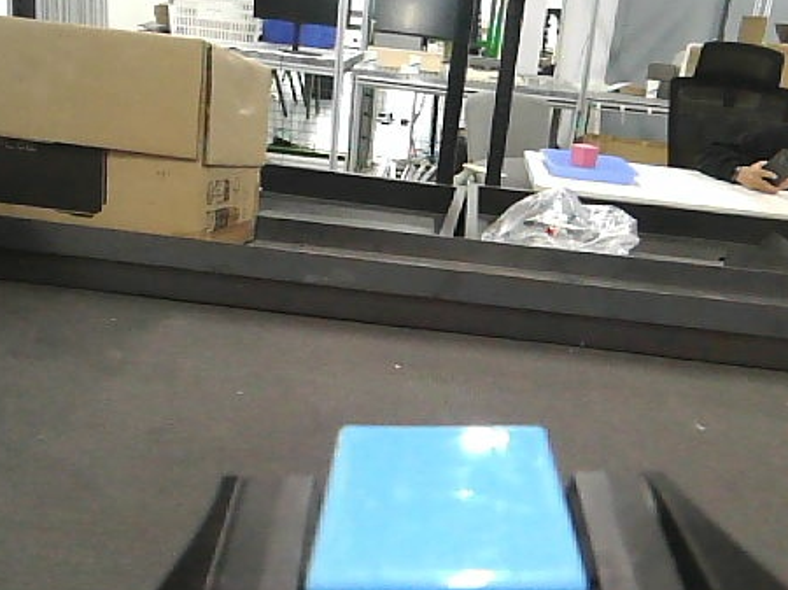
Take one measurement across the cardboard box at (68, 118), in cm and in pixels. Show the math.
Physical size ≈ 21.4 cm
Edge pixels: (57, 220), (79, 27)
Size in the image = √((79 - 57)² + (220 - 27)²) = 194 px
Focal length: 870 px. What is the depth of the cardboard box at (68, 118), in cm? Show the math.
Depth = focal length · physical size / size in the image = 870 · 21.4 / 194 = 96.0 cm
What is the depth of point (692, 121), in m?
2.985
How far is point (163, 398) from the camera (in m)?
0.768
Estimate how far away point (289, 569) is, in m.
0.089
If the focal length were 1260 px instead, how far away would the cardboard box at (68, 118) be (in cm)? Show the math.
Depth = focal length · physical size / size in the image = 1260 · 21.4 / 194 = 139.0 cm
